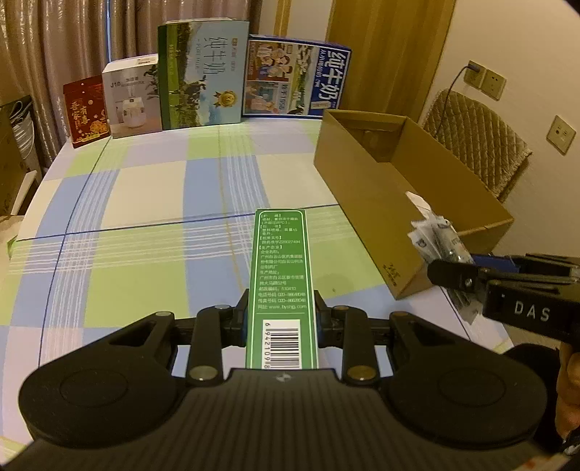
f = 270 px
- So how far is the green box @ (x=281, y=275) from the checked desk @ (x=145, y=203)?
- 39.1 cm
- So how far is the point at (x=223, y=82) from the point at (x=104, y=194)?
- 37.0 cm
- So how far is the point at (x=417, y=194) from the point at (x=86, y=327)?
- 65.2 cm
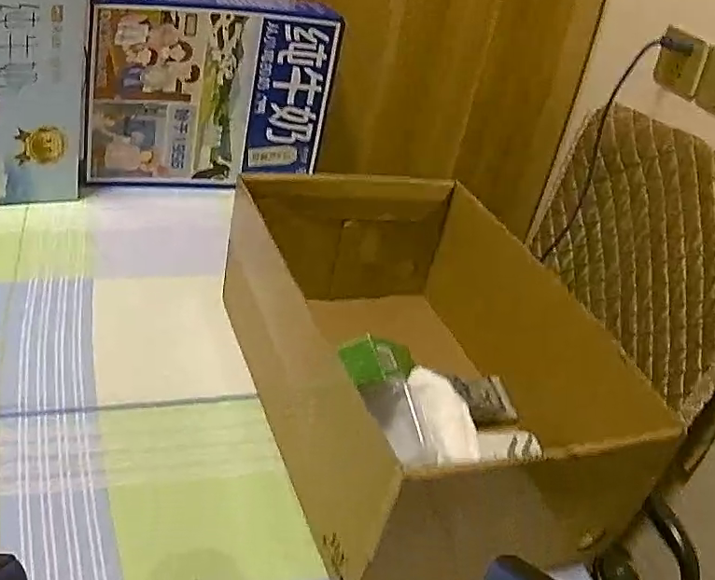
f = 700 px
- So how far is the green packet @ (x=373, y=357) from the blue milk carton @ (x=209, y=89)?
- 45.5 cm
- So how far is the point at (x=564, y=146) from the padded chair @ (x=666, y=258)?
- 32.3 cm
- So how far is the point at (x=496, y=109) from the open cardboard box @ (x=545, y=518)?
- 78.7 cm
